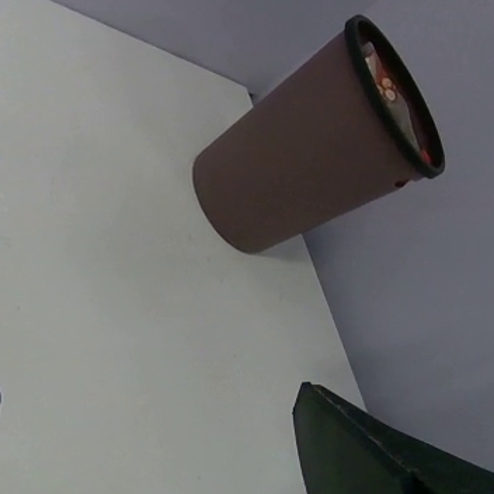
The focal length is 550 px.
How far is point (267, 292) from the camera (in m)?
0.74
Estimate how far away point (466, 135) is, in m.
0.75
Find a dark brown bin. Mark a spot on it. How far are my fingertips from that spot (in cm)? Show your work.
Where the fingertips would meet: pixel (143, 392), depth ≈ 14.9 cm
Dark brown bin: pixel (316, 150), depth ≈ 58.3 cm
Ahead = object depth - fingertip depth = 58.3 - 14.9 = 43.4 cm
Right of the fingertips ≈ 16.6 cm
Down from the fingertips ≈ -20.7 cm
Distance = √(ahead² + right² + down²) = √(43.4² + 16.6² + (-20.7)²) = 50.9 cm
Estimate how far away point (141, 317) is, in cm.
55.1
